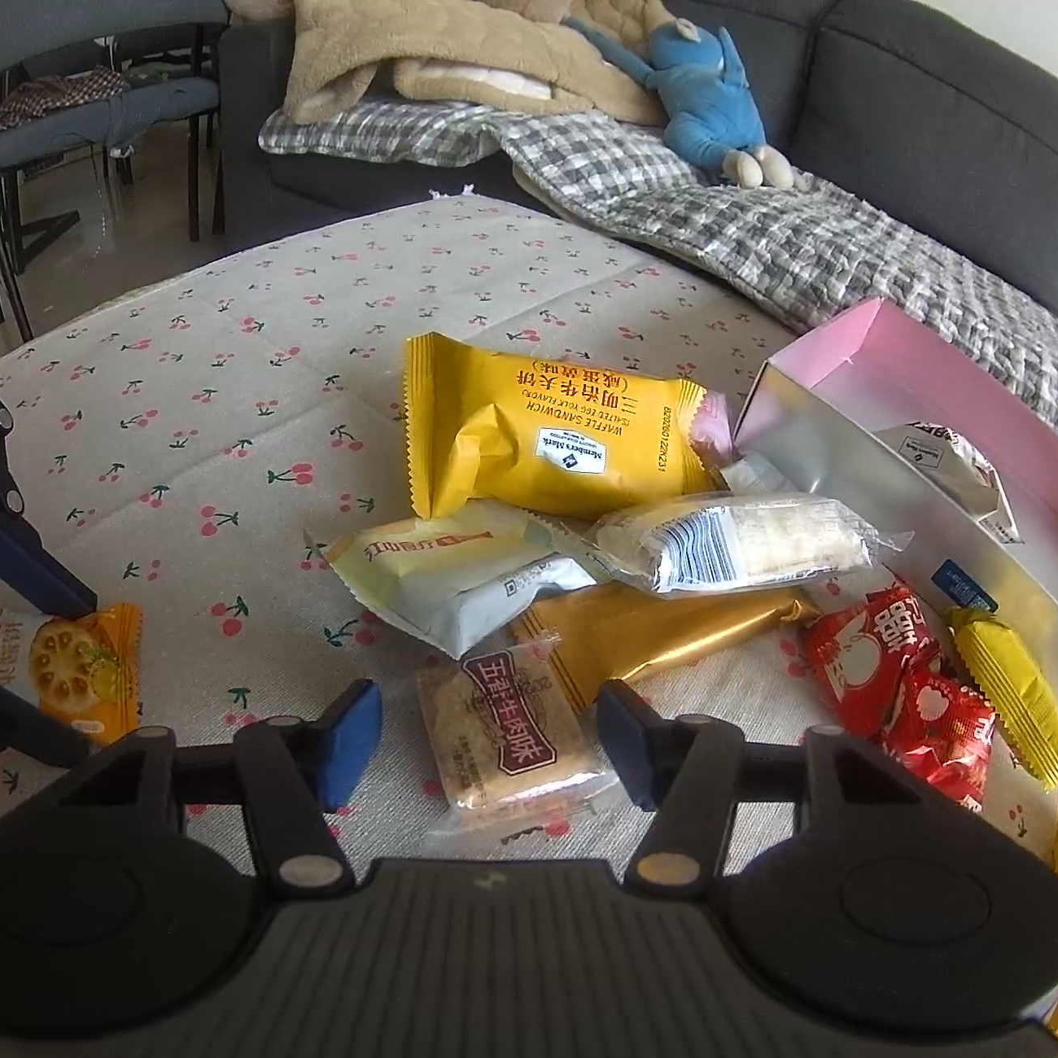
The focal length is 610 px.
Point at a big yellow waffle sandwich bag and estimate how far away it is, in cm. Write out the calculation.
Position in the image: (551, 436)
Edges: (556, 513), (557, 361)
Size in the image = sqrt((557 - 556)**2 + (513 - 361)**2) = 152 px
True size ~ 5.2 cm
Depth = focal length * true size / size in the image = 610 * 5.2 / 152 = 20.9 cm
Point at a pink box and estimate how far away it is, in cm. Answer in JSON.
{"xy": [925, 383], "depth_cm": 31.4}
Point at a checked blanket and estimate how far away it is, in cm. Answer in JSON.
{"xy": [738, 212], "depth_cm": 41.2}
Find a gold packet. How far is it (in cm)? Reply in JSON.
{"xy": [665, 636], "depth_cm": 17.1}
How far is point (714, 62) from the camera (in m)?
0.58
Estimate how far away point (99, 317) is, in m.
0.30
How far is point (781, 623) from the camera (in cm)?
18.6
